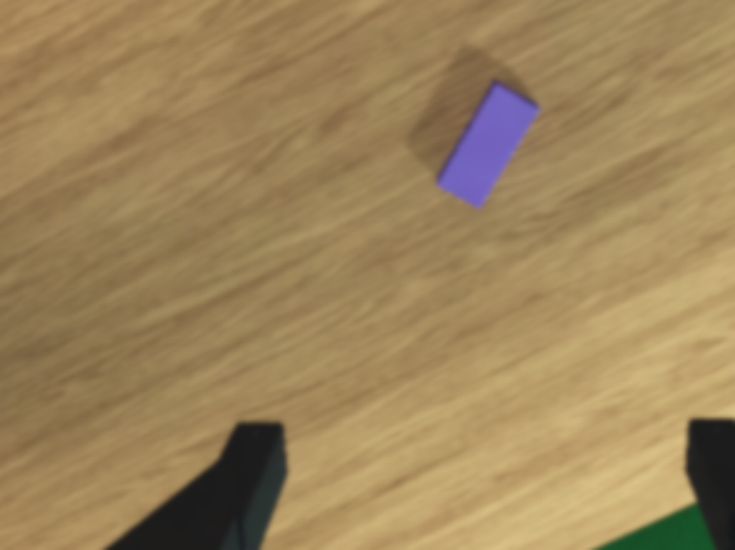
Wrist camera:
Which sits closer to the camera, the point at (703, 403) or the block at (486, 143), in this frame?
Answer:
The block at (486, 143)
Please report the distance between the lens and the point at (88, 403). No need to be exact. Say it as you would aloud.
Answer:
Five hundred thirty-three millimetres
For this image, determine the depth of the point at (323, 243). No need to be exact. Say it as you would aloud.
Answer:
Four hundred seventy-nine millimetres
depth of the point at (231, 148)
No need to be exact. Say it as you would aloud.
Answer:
Four hundred sixty-four millimetres
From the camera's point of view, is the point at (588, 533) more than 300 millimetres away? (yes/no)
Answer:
Yes
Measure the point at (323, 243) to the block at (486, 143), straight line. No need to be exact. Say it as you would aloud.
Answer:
One hundred twelve millimetres
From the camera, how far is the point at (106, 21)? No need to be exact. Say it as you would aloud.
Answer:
Four hundred forty-four millimetres
